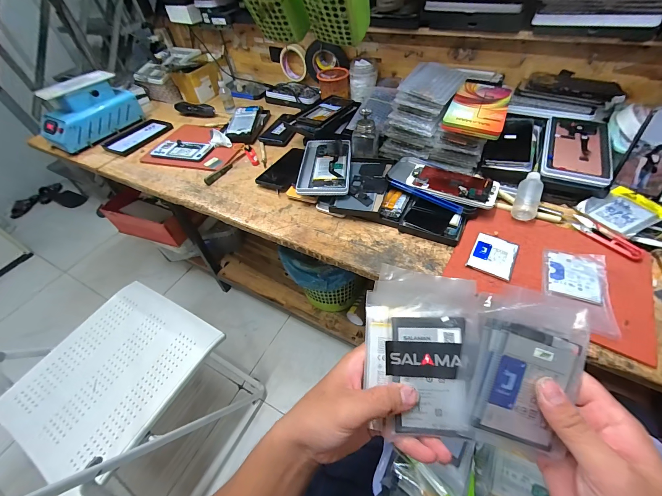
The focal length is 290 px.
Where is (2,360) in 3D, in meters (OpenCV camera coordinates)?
(-0.718, 0.246, 0.636)

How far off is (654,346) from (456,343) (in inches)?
11.84

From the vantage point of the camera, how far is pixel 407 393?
24.7cm

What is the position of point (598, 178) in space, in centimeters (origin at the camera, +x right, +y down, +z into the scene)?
(44.0, -11.4, 48.0)

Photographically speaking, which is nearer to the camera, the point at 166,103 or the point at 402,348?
the point at 402,348

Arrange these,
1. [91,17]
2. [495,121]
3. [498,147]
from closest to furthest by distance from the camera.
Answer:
[495,121], [498,147], [91,17]

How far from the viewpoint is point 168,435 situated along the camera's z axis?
24.60 inches

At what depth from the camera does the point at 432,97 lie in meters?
0.53

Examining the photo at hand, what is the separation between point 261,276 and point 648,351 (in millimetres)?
1032

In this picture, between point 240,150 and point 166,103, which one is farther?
point 166,103

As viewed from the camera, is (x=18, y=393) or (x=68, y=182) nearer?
(x=18, y=393)

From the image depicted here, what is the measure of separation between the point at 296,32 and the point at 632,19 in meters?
0.53

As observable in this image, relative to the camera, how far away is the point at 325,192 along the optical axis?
1.797ft

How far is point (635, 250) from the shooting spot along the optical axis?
1.412 ft

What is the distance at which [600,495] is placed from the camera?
0.18 m

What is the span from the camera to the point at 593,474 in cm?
18.8

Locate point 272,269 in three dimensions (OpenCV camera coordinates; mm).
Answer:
(-232, 87, 1155)

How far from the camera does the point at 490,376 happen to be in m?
0.23

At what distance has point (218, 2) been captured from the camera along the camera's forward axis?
73.3cm

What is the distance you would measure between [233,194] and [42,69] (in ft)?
3.44

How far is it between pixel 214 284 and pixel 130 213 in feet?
1.51

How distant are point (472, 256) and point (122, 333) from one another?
2.706 feet

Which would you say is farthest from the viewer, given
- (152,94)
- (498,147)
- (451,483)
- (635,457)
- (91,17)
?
(91,17)
